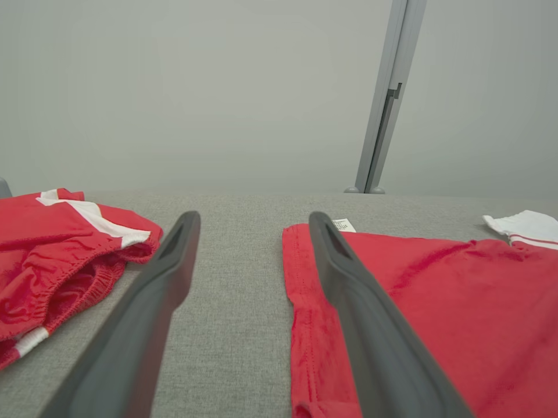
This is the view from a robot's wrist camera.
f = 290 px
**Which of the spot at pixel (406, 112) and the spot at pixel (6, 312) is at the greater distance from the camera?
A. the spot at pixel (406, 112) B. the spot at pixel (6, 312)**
A

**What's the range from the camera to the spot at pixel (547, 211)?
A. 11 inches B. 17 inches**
B

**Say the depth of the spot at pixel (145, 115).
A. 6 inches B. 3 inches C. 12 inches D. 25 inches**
D

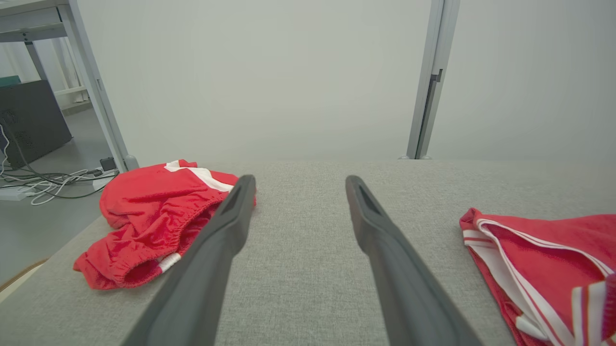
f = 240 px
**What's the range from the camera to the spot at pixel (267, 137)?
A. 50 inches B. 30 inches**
B

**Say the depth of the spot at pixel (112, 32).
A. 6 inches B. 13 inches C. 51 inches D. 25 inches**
D

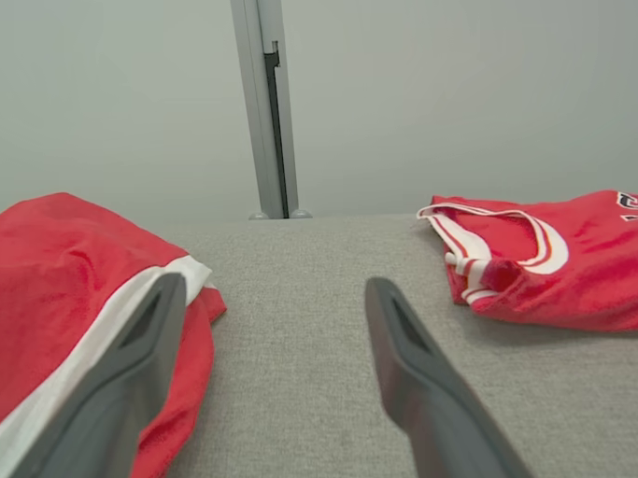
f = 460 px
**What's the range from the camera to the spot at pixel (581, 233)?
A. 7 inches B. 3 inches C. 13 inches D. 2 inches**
C

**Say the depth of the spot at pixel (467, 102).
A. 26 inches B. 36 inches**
A

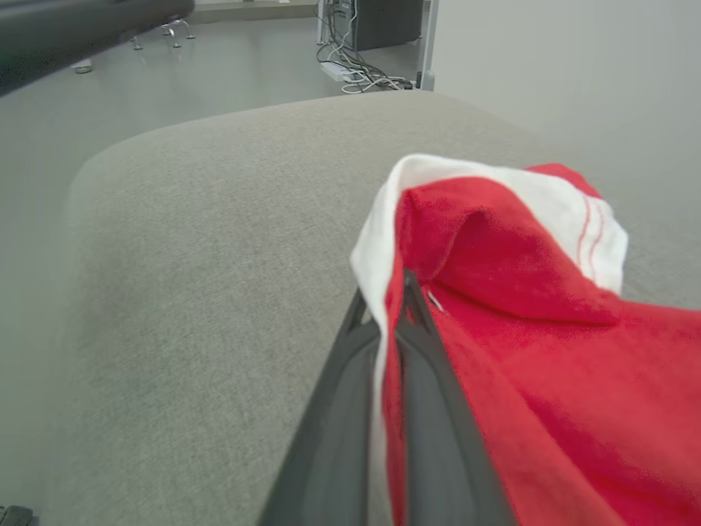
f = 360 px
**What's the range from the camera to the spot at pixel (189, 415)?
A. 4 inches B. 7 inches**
B

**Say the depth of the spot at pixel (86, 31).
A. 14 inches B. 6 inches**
B

